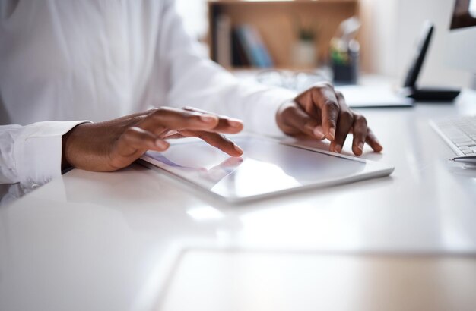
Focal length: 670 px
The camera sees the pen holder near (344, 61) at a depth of 175.4 cm.
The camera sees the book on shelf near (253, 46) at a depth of 239.4 cm.
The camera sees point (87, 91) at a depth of 100.4 cm.
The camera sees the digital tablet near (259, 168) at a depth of 67.9 cm.
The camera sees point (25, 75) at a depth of 91.3 cm.
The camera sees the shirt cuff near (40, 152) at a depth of 72.1 cm.
